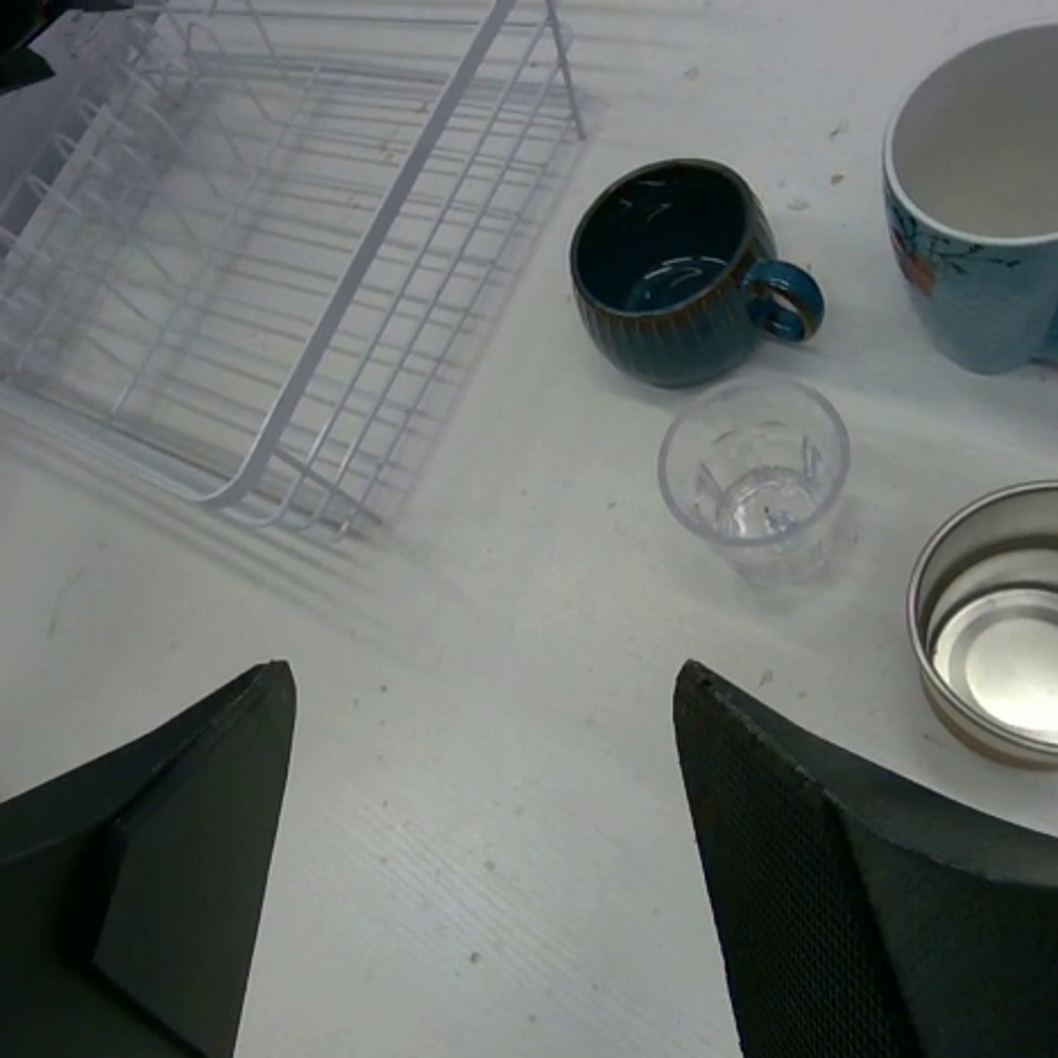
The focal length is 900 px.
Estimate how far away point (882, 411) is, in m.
0.358
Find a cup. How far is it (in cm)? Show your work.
Pixel: (678, 272)
Endpoints: (617, 181), (739, 364)
Size in the image = √((739 - 617)² + (364 - 181)²) = 220 px
Physical size ≈ 9.3 cm
Distance from the camera = focal length · physical size / size in the image = 900 · 9.3 / 220 = 38.0 cm
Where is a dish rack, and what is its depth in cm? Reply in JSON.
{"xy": [239, 254], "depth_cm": 54.8}
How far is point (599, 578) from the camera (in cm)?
38.5
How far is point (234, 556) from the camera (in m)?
0.473
